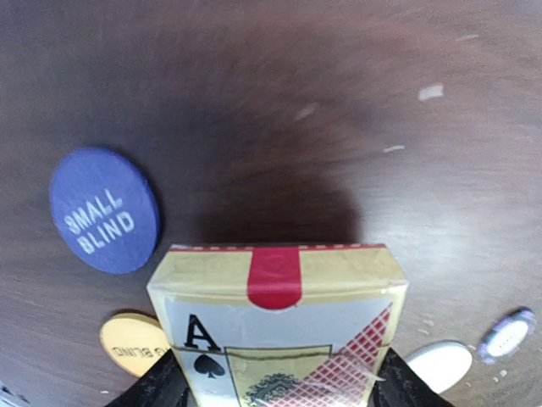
The surface at (429, 359): how much farther than the surface at (375, 240)?
a. 12.3 centimeters
b. 2.3 centimeters
c. 4.0 centimeters
d. 7.0 centimeters
-> b.
Where along the depth axis is the surface at (405, 339), counting from the camera?
a. 5.9 centimeters
b. 11.2 centimeters
c. 3.1 centimeters
d. 1.6 centimeters
-> b.
Next, the distance between the surface at (197, 265) and the surface at (375, 240).
a. 5.8 centimeters
b. 1.0 centimeters
c. 3.2 centimeters
d. 1.8 centimeters
-> a.
Which of these is closer to the viewer: the surface at (197, 265) or the surface at (456, 327)?
a. the surface at (197, 265)
b. the surface at (456, 327)
-> a.
